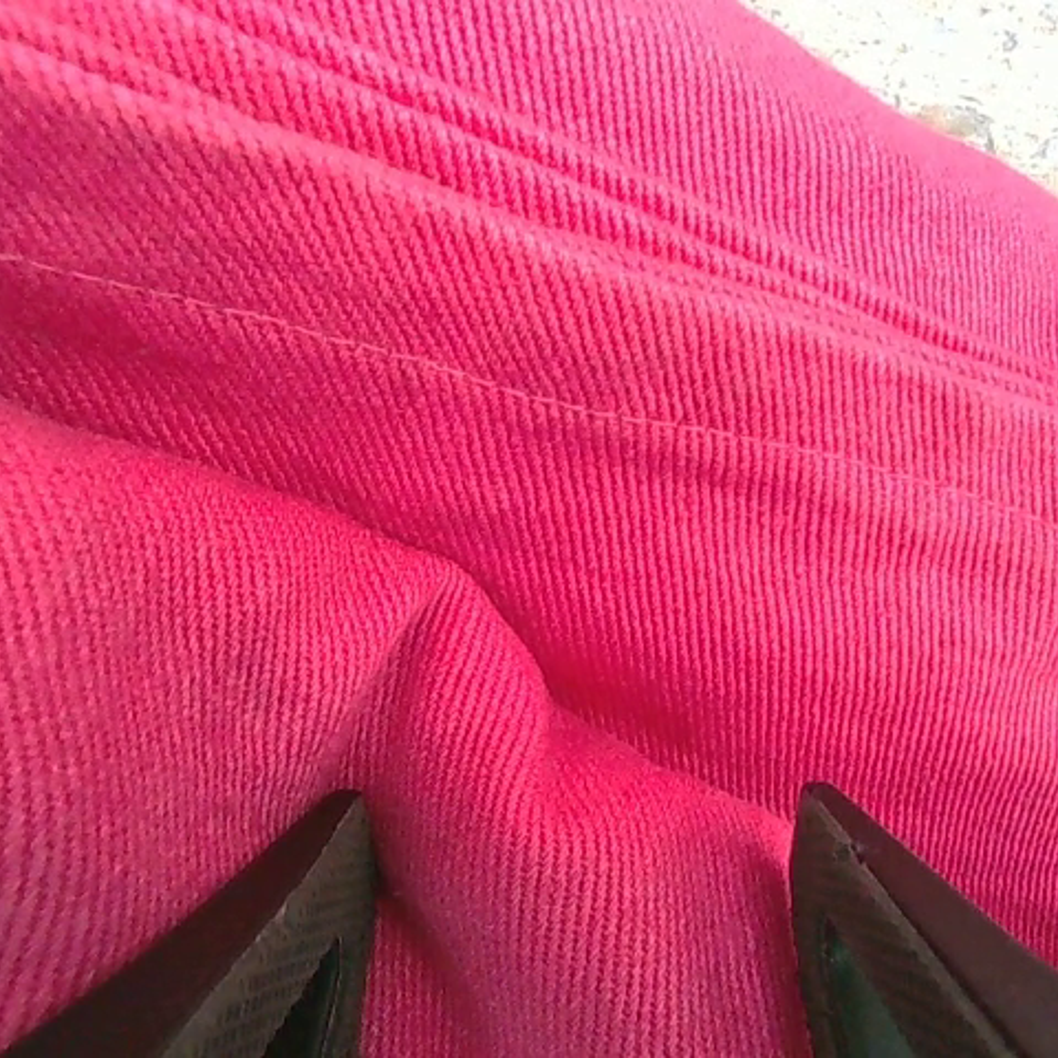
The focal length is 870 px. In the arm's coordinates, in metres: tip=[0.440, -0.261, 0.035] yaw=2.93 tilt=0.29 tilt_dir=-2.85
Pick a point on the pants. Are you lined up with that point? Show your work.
Pants: at (589, 444)
Going straight down, the gripper lands at: (580, 834)
Gap right in the image ≈ 0.004 m
Gap up in the image ≈ 0.042 m
Image right, in the arm's axes = (cos(yaw), sin(yaw)) = (cos(2.93), sin(2.93)) = (-0.978, 0.210)
Image up, in the arm's axes = (-sin(yaw), cos(yaw)) = (-0.210, -0.978)
Move = gap right × image right + gap up × image up = 0.004 × (-0.978, 0.210) + 0.042 × (-0.210, -0.978) = (-0.013, -0.040) m
Target = tip + move = (0.440, -0.261) + (-0.013, -0.040) = (0.427, -0.301) m
Length of the move = √((-0.013)² + (-0.040)²) = 0.042 m
Lined up (within 0.02 m)? 0.042 ≥ 0.02, so no
